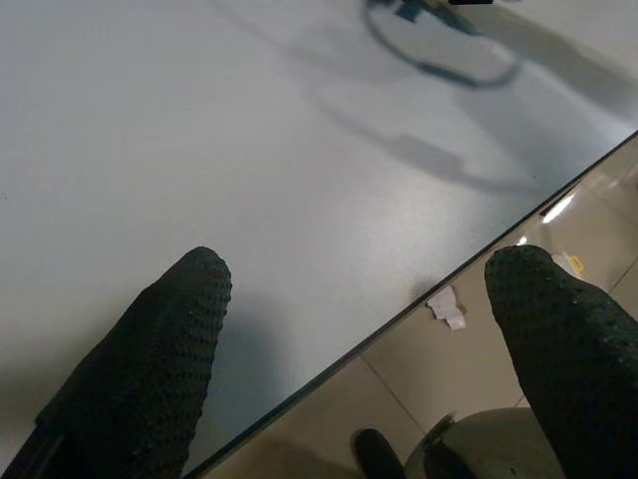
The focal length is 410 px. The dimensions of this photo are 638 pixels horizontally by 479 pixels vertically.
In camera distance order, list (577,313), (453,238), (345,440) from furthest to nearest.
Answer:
(345,440)
(453,238)
(577,313)

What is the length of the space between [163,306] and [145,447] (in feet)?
0.069

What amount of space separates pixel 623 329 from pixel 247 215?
0.332 feet

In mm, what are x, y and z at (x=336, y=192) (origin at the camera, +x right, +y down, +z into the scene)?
(6, -17, 151)

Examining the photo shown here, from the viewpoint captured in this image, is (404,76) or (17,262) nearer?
(17,262)

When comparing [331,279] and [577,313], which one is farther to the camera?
[331,279]

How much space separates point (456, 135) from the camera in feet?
0.594

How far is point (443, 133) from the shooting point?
181 mm

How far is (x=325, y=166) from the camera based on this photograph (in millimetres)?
157

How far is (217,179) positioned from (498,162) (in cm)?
12.0

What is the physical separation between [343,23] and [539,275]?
0.167 metres

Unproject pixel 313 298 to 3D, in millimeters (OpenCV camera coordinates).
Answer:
(-2, 19, 124)

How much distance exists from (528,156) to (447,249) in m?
0.077

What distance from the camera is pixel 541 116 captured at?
204 millimetres

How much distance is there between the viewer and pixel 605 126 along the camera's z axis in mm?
210

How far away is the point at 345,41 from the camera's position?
20.6 centimetres

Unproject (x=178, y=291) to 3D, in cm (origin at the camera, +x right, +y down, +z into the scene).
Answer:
(-2.6, 1.0, 7.2)

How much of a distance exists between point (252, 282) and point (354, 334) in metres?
0.034

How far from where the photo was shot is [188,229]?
0.125 m

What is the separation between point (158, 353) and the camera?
0.060 meters

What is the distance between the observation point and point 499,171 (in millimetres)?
171

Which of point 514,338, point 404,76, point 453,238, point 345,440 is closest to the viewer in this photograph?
point 514,338

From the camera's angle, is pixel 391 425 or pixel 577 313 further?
pixel 391 425
